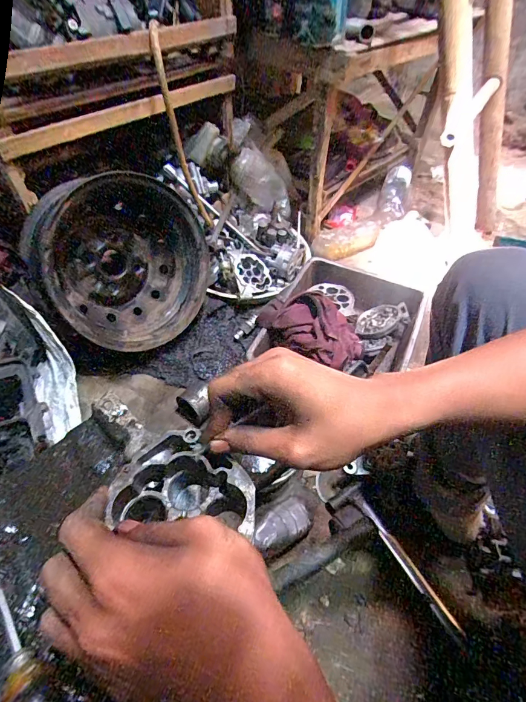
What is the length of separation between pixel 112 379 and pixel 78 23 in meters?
0.652

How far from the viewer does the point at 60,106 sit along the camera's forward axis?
691mm

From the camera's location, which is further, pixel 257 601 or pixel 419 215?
pixel 419 215

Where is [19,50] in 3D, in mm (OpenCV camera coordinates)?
(-399, -491, 608)

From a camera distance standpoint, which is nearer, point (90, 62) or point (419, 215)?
point (90, 62)

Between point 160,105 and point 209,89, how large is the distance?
0.188 meters

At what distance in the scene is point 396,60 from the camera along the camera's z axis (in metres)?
0.939

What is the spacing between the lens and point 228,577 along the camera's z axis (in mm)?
187

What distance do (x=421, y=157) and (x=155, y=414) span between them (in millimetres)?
1324

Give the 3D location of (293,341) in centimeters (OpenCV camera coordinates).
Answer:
(6.2, -1.9, 75.8)

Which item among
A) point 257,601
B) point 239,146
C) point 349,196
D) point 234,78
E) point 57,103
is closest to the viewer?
point 257,601

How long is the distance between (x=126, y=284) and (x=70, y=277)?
122 millimetres

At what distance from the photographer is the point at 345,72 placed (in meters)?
0.847

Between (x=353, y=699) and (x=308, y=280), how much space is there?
0.765 meters

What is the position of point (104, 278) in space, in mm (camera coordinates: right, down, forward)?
(-357, -164, 836)

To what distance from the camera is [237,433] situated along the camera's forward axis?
0.254m

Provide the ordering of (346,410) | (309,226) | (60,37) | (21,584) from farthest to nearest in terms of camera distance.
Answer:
(309,226) → (60,37) → (21,584) → (346,410)

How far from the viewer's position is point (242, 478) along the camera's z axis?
25.6cm

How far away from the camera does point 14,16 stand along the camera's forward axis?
1.876 feet

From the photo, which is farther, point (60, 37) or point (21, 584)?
point (60, 37)

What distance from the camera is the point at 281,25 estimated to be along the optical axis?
82.7 centimetres

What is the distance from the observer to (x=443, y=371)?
0.279 m

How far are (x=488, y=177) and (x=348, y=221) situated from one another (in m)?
0.560
